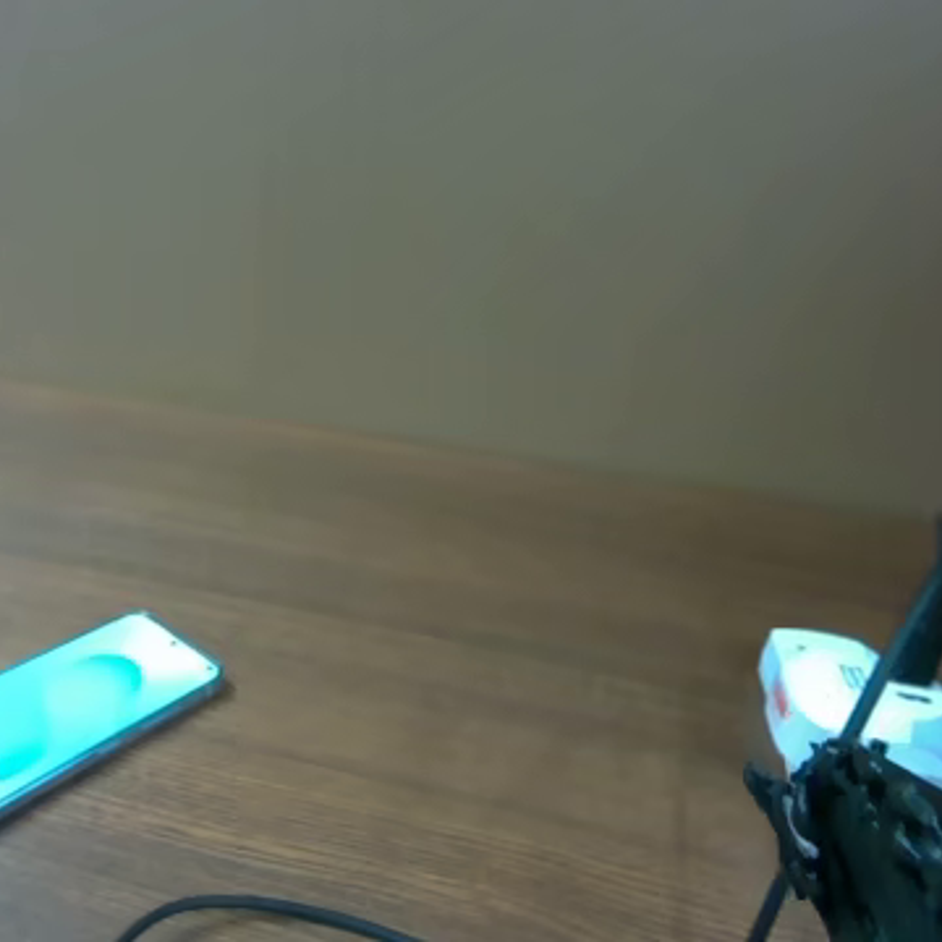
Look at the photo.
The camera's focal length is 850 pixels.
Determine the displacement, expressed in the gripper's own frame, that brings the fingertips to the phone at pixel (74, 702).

5.4 inches left, 6.4 inches down, 8.1 inches forward.

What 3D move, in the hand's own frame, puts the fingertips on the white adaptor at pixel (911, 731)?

7.4 inches right, 5.7 inches down, 6.7 inches forward.

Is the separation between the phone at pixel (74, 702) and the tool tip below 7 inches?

Nope.

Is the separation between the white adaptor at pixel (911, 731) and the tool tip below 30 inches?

Yep.

